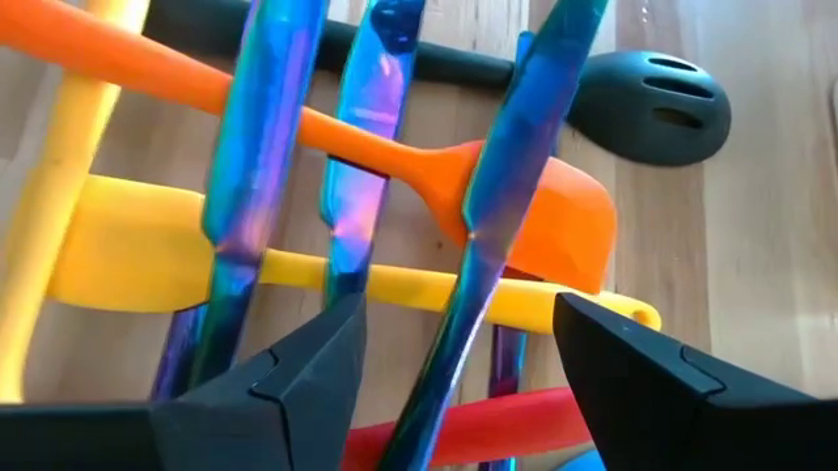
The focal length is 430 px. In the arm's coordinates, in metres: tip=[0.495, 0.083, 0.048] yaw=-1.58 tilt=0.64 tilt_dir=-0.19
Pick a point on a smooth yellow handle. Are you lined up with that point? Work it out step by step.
Smooth yellow handle: at (85, 98)
Spot straight below the gripper: (457, 311)
Gap right in the image ≈ -0.108 m
Gap up in the image ≈ 0.057 m
Image right, in the arm's axes = (cos(yaw), sin(yaw)) = (cos(-1.58), sin(-1.58)) = (-0.009, -1.000)
Image up, in the arm's axes = (-sin(yaw), cos(yaw)) = (1.000, -0.009)
Move = gap right × image right + gap up × image up = -0.108 × (-0.009, -1.000) + 0.057 × (1.000, -0.009) = (0.058, 0.107) m
Goal = tip + move = (0.495, 0.083) + (0.058, 0.107) = (0.553, 0.190) m
Length of the move = √(0.058² + 0.107²) = 0.122 m
Lined up (within 0.02 m)? 0.122 ≥ 0.02, so no
